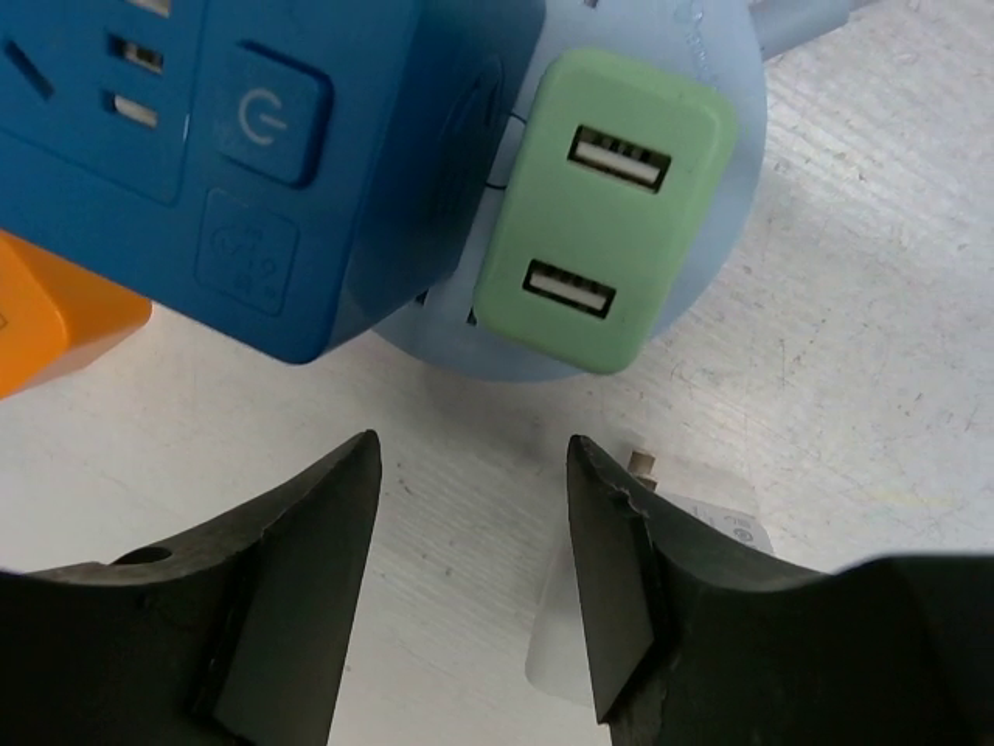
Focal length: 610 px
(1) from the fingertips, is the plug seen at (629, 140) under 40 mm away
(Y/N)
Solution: N.
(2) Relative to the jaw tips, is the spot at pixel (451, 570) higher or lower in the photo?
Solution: Lower.
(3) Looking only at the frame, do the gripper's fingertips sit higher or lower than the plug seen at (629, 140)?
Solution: Lower.
